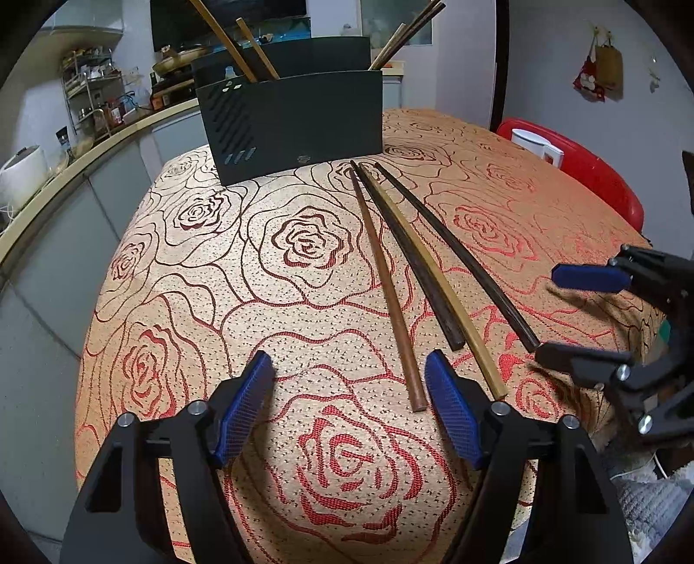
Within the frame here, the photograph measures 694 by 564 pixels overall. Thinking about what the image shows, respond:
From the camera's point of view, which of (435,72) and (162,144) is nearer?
(435,72)

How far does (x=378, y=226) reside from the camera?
20.2 centimetres

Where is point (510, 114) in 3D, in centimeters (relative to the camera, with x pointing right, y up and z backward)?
(139.0, 147.2, -159.2)

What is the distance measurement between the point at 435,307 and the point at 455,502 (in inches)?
4.00

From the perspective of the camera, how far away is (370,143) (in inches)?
11.90

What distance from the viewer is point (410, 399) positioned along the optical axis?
4.43 inches

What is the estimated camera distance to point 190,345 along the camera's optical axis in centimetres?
13.7

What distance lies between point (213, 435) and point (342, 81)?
32.3 centimetres

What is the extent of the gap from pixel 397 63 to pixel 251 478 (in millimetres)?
1401

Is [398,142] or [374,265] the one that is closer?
[374,265]

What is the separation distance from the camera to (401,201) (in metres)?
0.227

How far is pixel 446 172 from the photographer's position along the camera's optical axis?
0.274 metres

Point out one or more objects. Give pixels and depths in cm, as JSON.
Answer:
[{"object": "worktop", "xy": [181, 303], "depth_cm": 15.9}, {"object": "reddish-brown round wooden chopstick", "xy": [387, 286], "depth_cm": 15.8}]

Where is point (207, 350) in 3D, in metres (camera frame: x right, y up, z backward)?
(-0.078, -0.035, -0.134)

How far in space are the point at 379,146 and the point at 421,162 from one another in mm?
59

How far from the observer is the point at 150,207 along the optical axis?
277 mm

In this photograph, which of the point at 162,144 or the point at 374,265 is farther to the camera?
the point at 162,144

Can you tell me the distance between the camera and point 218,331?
0.143 meters
